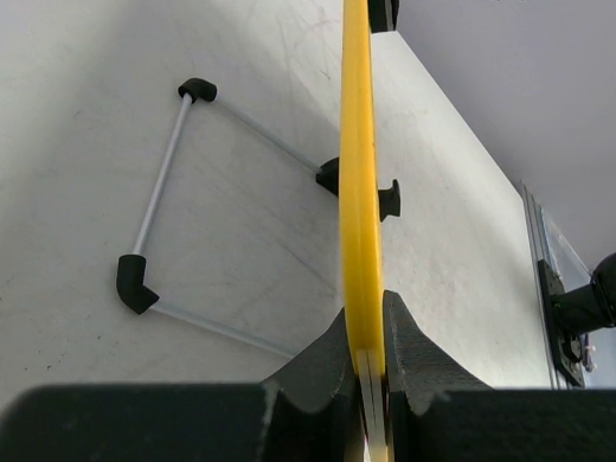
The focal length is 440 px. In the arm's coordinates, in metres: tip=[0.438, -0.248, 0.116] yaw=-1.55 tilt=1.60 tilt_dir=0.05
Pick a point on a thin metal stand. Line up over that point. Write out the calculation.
Thin metal stand: pixel (158, 193)
Spot straight below the gripper: (212, 393)
Offset right in the image ~ -0.058 m
Offset up in the image ~ 0.082 m
Image right, in the arm's axes = (cos(yaw), sin(yaw)) = (cos(-1.55), sin(-1.55)) = (0.021, -1.000)
Image up, in the arm's axes = (-sin(yaw), cos(yaw)) = (1.000, 0.021)
Move = offset right * image right + offset up * image up = -0.058 * (0.021, -1.000) + 0.082 * (1.000, 0.021) = (0.081, 0.060) m
Goal = tip + move = (0.438, -0.248) + (0.081, 0.060) = (0.519, -0.188) m
Length of the move = sqrt(0.081**2 + 0.060**2) = 0.101 m
Lined up to begin with (within 0.02 m)? 0.101 >= 0.02, so no
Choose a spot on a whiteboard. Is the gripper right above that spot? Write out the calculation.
Whiteboard: pixel (358, 171)
Spot straight below the gripper: (212, 393)
Offset right in the image ~ -0.055 m (measured parallel to the ground, though from here the point appears right of the landing spot)
Offset up in the image ~ -0.023 m (measured parallel to the ground, though from here the point appears above the landing spot)
Image right, in the arm's axes = (cos(yaw), sin(yaw)) = (cos(-1.55), sin(-1.55)) = (0.021, -1.000)
Image up, in the arm's axes = (-sin(yaw), cos(yaw)) = (1.000, 0.021)
Move = offset right * image right + offset up * image up = -0.055 * (0.021, -1.000) + (-0.023) * (1.000, 0.021) = (-0.024, 0.055) m
Goal = tip + move = (0.438, -0.248) + (-0.024, 0.055) = (0.414, -0.193) m
Length of the move = sqrt((-0.024)**2 + 0.055**2) = 0.060 m
Lined up (within 0.02 m)? 0.060 >= 0.02, so no
